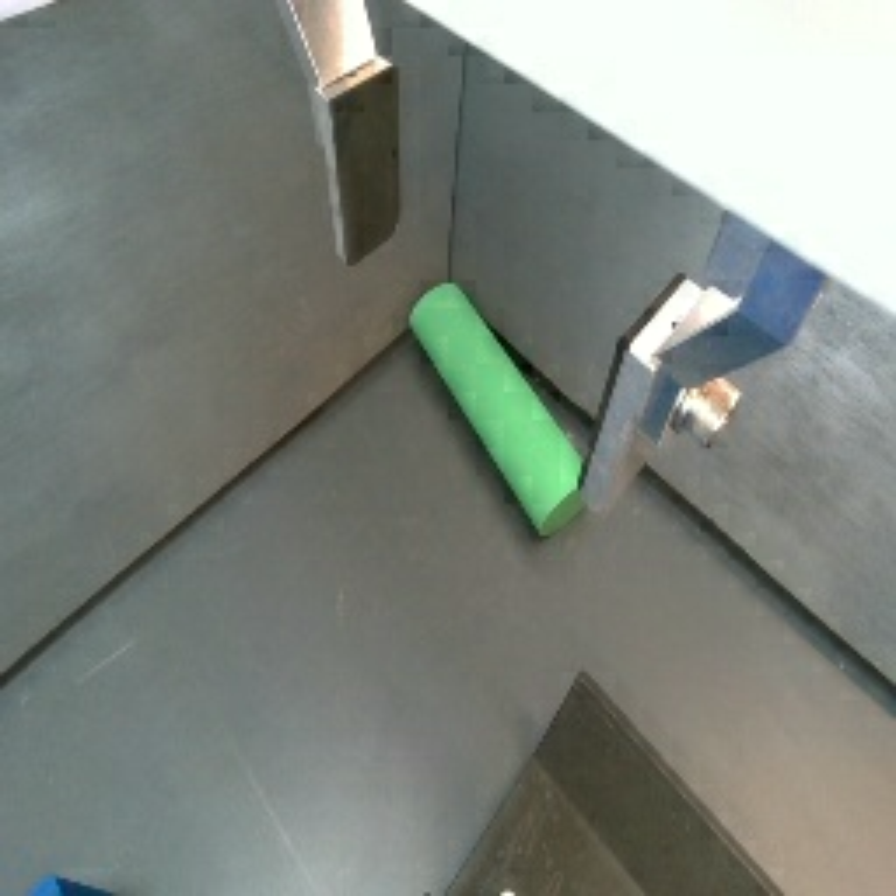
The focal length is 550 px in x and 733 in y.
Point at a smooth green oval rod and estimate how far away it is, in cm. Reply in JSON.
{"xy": [537, 460], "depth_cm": 31.7}
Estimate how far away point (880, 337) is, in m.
0.28
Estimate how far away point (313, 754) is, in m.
0.27
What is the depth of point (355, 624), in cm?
30.0
